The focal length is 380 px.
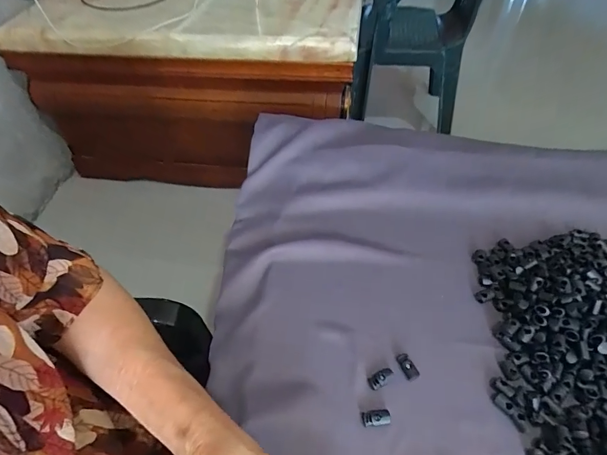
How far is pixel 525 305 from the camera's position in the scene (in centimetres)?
33.2

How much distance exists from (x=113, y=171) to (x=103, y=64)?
399 millimetres

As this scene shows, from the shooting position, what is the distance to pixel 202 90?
1030mm

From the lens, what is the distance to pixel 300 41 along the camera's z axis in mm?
892

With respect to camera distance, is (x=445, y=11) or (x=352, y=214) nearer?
(x=352, y=214)

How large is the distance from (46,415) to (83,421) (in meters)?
0.04

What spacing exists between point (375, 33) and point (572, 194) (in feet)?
2.97

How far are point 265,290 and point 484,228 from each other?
0.24m

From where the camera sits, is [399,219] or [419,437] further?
[399,219]

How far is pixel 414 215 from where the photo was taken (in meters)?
0.43

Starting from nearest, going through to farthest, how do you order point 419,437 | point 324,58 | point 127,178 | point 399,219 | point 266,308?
point 419,437, point 266,308, point 399,219, point 324,58, point 127,178

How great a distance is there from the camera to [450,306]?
359mm

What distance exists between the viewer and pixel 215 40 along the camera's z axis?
0.93 metres

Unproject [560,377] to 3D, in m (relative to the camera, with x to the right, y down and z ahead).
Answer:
(0.203, 0.119, 0.303)

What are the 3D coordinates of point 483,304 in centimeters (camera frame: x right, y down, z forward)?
(16.8, 7.2, 35.8)

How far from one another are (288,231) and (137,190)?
112.8 cm

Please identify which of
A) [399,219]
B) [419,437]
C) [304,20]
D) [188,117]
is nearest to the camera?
[419,437]

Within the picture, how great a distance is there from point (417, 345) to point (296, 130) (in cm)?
30.4

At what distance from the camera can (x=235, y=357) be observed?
13.07 inches

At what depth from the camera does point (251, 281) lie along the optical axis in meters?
0.38

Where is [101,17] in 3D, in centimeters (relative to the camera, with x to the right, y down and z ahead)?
(-57.3, -59.4, 108.3)

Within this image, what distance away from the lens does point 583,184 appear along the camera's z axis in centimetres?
44.1

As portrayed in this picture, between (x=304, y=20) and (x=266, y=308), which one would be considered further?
(x=304, y=20)
